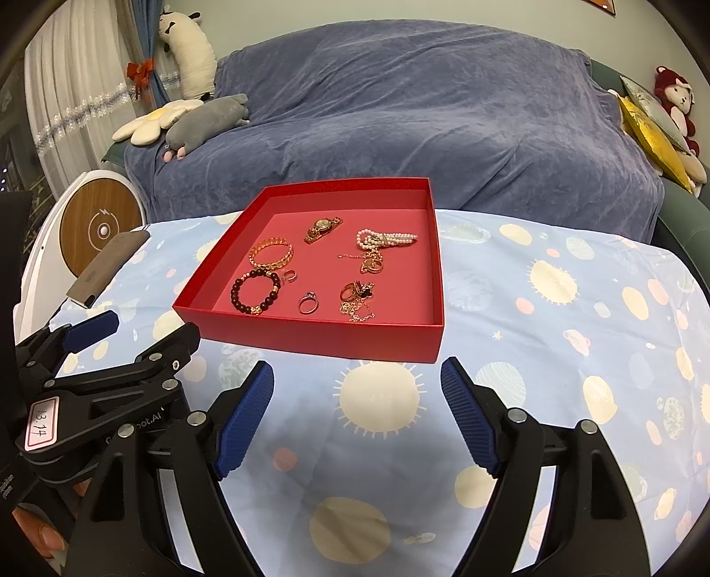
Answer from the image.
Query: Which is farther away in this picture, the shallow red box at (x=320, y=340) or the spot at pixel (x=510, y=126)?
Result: The spot at pixel (x=510, y=126)
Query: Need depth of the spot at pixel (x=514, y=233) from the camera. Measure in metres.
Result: Approx. 0.314 metres
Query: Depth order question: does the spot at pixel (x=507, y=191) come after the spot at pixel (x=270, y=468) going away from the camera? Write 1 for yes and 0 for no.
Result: 1
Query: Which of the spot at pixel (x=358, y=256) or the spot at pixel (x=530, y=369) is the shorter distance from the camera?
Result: The spot at pixel (x=530, y=369)
